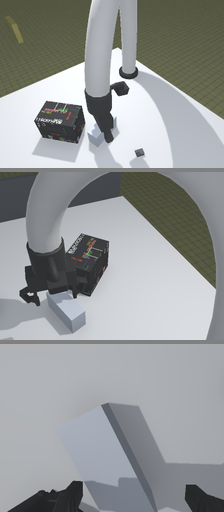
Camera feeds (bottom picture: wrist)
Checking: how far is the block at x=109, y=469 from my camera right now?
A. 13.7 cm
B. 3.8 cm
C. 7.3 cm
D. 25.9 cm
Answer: A
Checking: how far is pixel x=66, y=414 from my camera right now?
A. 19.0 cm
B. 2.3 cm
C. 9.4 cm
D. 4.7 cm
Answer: A
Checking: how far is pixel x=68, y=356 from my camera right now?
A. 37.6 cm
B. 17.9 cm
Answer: B
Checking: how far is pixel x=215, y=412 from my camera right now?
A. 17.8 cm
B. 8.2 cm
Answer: A
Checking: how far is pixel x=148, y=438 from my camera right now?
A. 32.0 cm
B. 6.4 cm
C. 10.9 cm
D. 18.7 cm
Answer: D
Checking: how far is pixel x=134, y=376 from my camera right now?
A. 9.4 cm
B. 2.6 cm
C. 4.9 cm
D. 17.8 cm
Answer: D
